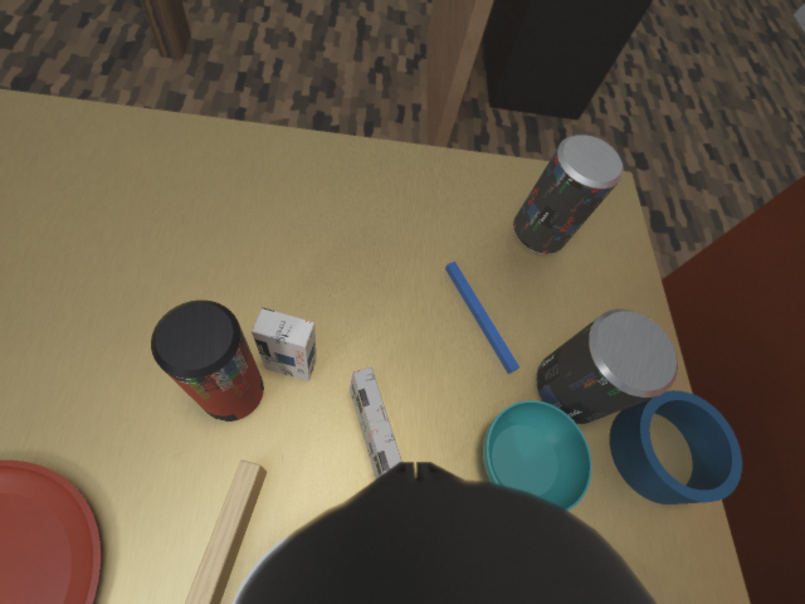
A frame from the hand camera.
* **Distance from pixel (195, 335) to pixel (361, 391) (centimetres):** 13.4
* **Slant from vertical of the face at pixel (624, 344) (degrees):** 90
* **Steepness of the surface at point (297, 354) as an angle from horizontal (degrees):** 90
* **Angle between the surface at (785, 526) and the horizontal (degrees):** 90
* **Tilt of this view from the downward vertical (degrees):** 28
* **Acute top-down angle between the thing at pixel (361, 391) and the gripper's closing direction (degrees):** 71
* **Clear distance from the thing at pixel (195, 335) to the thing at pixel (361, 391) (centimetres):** 7.5
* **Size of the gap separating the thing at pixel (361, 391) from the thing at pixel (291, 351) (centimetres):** 3.7
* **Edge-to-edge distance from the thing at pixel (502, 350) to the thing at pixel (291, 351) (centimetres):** 16.5
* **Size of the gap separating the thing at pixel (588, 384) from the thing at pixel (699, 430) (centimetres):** 1.4
